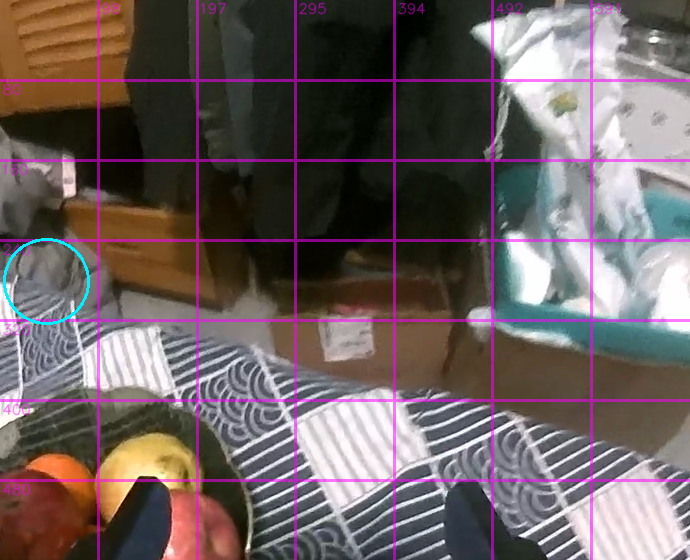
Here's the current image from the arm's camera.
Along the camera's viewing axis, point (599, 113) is 21.2 inches out.
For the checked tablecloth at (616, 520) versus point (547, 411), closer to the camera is the checked tablecloth at (616, 520).
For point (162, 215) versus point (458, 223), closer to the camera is point (458, 223).
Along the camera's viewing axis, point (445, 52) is 20.3 inches out.
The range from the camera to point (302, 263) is 33.4 inches.
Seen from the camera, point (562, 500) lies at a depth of 11.8 inches.
